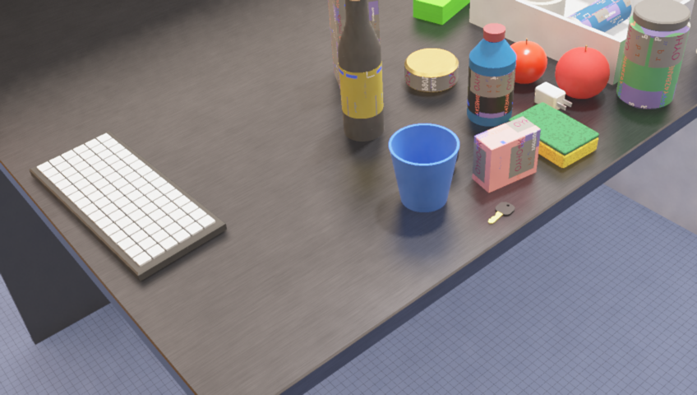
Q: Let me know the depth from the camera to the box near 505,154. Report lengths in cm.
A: about 102.8 centimeters
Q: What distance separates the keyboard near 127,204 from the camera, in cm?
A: about 105.8 centimeters
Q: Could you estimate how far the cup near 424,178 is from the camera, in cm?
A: about 98.5 centimeters
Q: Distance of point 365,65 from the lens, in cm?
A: about 108.0 centimeters
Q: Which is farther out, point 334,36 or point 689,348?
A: point 689,348
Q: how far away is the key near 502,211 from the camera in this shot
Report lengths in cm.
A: about 102.0 centimeters
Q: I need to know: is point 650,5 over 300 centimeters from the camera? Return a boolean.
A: false
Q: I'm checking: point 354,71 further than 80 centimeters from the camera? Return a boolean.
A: true
